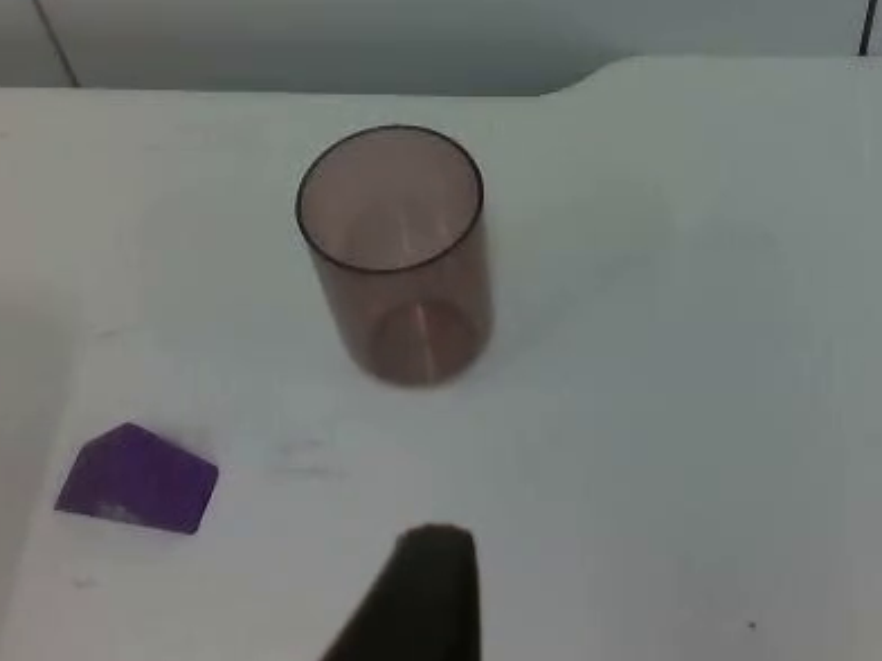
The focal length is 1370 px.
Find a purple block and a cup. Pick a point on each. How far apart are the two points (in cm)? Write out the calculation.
Purple block: pixel (131, 477), depth ≈ 52.5 cm
Cup: pixel (392, 201), depth ≈ 54.7 cm
Gap across the image ≈ 14.4 cm
Depth gap = 54.7 - 52.5 = 2.2 cm
Straight-line distance = √(gap across the image² + depth gap²) = √(14.4² + 2.2²) = 14.6 cm
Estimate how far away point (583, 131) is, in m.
0.66
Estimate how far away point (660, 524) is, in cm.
53.1
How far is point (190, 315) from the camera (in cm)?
60.4
